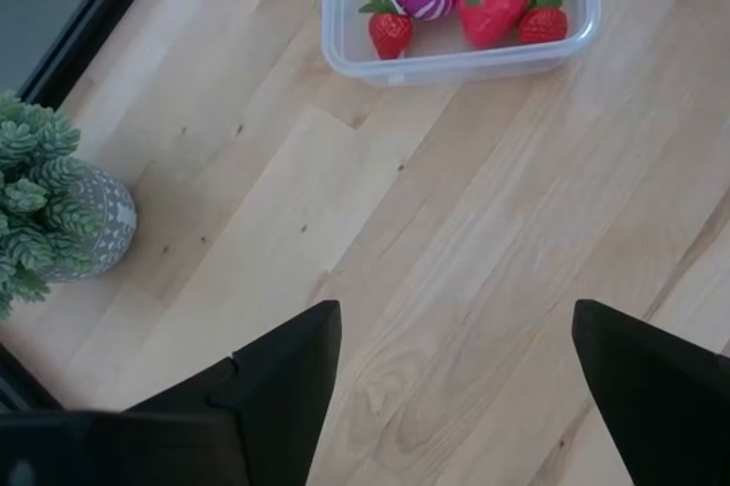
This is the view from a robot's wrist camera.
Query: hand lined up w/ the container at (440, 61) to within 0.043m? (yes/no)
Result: no
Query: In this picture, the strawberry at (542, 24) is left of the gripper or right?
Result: Right, no doubt.
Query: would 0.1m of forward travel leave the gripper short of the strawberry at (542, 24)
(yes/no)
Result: yes
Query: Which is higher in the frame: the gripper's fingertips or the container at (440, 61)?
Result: In the frame, the container at (440, 61) appears higher than the gripper's fingertips.
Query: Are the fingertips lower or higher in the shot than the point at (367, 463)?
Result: The fingertips are higher in the shot.
